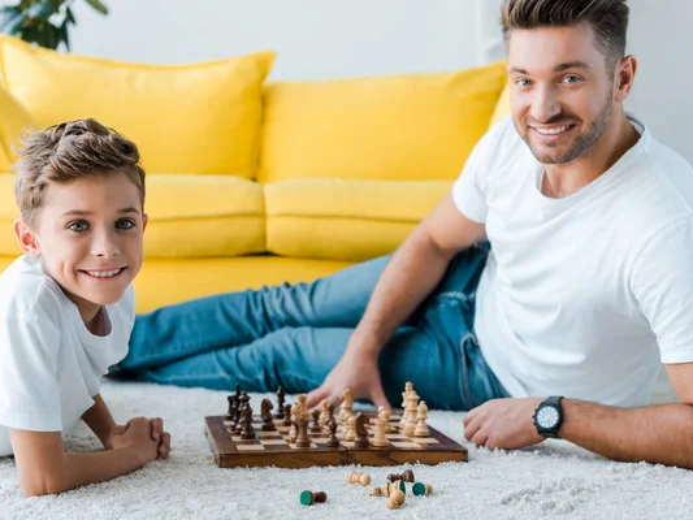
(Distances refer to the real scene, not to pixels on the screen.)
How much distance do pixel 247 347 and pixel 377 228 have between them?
597mm

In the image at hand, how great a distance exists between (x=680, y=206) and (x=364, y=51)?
3.26 meters

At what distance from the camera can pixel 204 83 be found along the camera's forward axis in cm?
340

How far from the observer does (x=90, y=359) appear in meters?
1.57

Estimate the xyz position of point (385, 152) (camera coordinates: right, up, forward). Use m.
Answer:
(0.14, 0.39, 3.25)

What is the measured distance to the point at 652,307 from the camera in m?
1.50

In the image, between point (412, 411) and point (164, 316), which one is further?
point (164, 316)

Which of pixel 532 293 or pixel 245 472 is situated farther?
pixel 532 293

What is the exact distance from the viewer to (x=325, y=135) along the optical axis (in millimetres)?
3339

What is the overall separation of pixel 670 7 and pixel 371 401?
1.76 m

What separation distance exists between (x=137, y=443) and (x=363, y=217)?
130cm

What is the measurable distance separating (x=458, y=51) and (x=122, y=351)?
3.31m

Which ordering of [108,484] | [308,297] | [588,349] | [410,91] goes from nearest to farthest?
[108,484] < [588,349] < [308,297] < [410,91]

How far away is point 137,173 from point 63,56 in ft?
6.96

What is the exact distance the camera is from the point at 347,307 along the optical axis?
2.31 m

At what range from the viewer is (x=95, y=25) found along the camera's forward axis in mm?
4476

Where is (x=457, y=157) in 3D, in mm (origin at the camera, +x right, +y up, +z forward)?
(400, 369, 3203)

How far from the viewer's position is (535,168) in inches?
72.6

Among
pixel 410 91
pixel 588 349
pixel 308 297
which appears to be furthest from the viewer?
pixel 410 91

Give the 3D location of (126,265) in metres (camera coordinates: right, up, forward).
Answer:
(-0.36, -0.01, 1.45)

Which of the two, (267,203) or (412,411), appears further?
(267,203)

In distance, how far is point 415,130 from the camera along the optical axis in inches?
128

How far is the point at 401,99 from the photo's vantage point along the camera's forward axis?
3.32 metres
